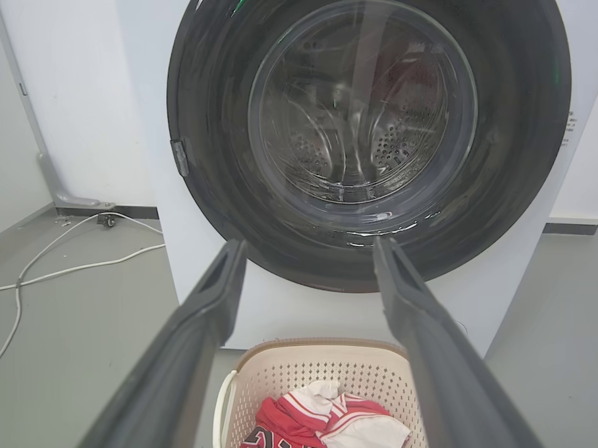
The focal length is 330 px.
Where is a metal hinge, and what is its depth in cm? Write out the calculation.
Position in the image: (180, 156)
Endpoints: (175, 140), (185, 176)
Span in the image = sqrt((185 - 175)**2 + (176 - 140)**2) = 37 px
Physical span ~ 4.8 cm
Distance = focal length * physical span / span in the image = 330 * 4.8 / 37 = 42.8 cm
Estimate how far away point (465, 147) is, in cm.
44.2
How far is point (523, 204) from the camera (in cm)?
43.3
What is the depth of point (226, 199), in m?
0.462
